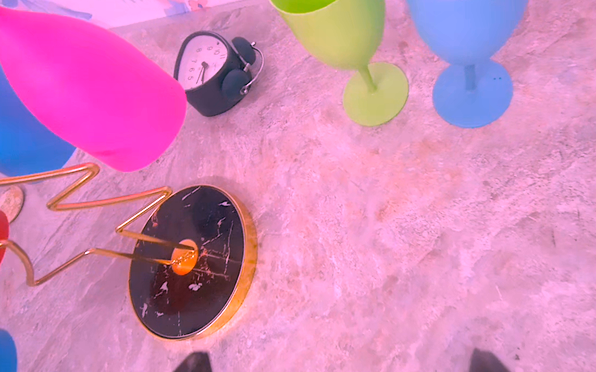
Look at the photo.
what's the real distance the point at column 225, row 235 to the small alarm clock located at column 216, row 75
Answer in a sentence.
The distance of the point at column 225, row 235 from the small alarm clock located at column 216, row 75 is about 0.173 m.
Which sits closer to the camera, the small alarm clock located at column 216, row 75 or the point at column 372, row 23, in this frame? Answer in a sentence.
Of the two, the small alarm clock located at column 216, row 75 and the point at column 372, row 23, the one nearest the camera is the point at column 372, row 23.
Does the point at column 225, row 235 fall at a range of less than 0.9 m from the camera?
yes
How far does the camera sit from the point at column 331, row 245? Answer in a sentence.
From the lens, the point at column 331, row 245 is about 0.366 m away.
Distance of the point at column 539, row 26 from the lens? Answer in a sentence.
The estimated depth of the point at column 539, row 26 from the camera is 0.330 m.
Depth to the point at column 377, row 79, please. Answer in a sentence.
The point at column 377, row 79 is at a depth of 0.391 m.
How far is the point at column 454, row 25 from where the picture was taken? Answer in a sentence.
The photo places the point at column 454, row 25 at a depth of 0.215 m.
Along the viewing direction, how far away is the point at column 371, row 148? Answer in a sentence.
The distance from the camera to the point at column 371, row 148 is 0.376 m.
